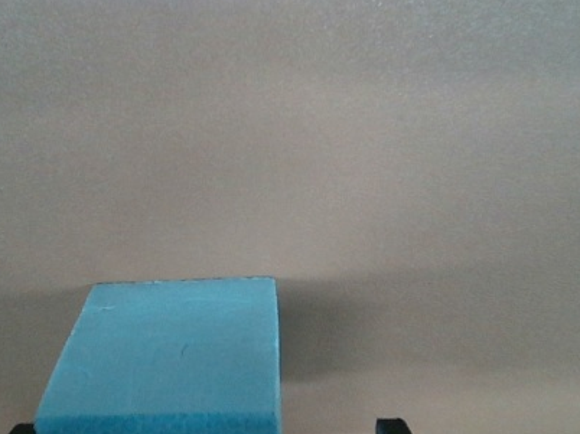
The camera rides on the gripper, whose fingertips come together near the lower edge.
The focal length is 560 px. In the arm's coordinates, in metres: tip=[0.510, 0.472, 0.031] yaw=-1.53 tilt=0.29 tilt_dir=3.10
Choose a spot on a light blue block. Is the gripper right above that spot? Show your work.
Light blue block: pixel (169, 417)
Where the gripper would land: (213, 427)
Gap right in the picture ≈ -0.006 m
Gap up in the picture ≈ 0.031 m
Picture right, in the arm's axes = (cos(yaw), sin(yaw)) = (cos(-1.53), sin(-1.53)) = (0.041, -0.999)
Picture up, in the arm's axes = (-sin(yaw), cos(yaw)) = (0.999, 0.041)
Move = gap right · picture right + gap up · picture up = -0.006 · (0.041, -0.999) + 0.031 · (0.999, 0.041) = (0.031, 0.007) m
Target = tip + move = (0.510, 0.472) + (0.031, 0.007) = (0.541, 0.479) m
Distance to move = √(0.031² + 0.007²) = 0.032 m
Lined up (within 0.02 m)? 0.032 ≥ 0.02, so no
